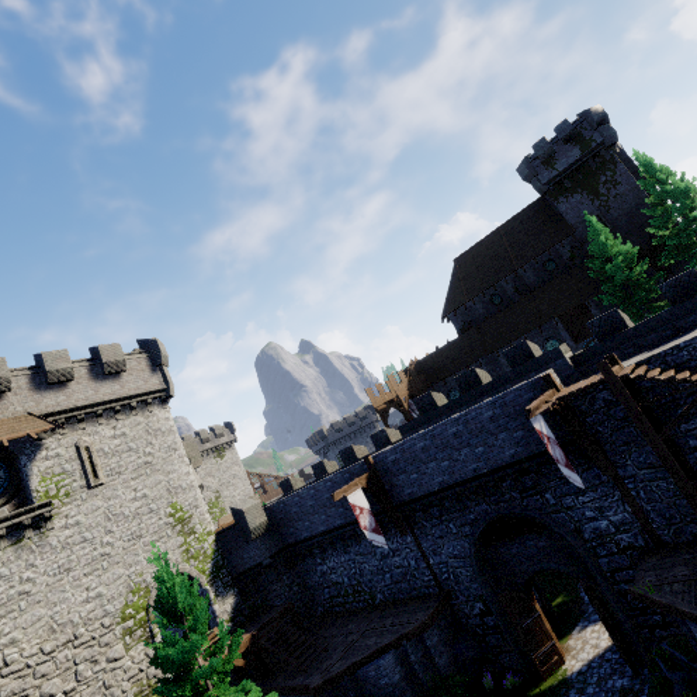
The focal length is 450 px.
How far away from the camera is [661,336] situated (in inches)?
740

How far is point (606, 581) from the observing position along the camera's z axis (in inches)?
707

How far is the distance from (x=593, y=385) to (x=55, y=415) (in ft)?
82.9

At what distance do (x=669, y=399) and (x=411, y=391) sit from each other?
29.7m

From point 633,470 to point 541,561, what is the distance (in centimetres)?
625

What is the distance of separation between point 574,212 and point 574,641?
34156 mm

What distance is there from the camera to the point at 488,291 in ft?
155

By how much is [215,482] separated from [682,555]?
57.7m

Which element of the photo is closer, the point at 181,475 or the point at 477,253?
the point at 181,475

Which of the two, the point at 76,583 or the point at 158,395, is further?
the point at 158,395

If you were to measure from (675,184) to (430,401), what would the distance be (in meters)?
23.8

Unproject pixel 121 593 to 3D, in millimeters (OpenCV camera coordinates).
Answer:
(-11152, 11932, 22368)

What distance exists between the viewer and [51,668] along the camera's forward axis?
62.6 ft

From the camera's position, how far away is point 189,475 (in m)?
27.5

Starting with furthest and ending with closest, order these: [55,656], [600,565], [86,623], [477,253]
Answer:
[477,253]
[86,623]
[55,656]
[600,565]

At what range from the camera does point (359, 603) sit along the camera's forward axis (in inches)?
1020

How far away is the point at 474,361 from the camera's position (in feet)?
149

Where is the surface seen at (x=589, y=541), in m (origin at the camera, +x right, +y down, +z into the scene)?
(9.25, 7.35, 18.26)

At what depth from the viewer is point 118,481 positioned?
24.6 meters

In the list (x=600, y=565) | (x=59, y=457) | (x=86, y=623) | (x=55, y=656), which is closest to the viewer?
(x=600, y=565)

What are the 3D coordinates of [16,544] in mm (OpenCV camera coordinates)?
(-15109, 8830, 20365)

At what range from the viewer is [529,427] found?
18.5m

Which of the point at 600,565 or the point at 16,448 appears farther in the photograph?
the point at 16,448
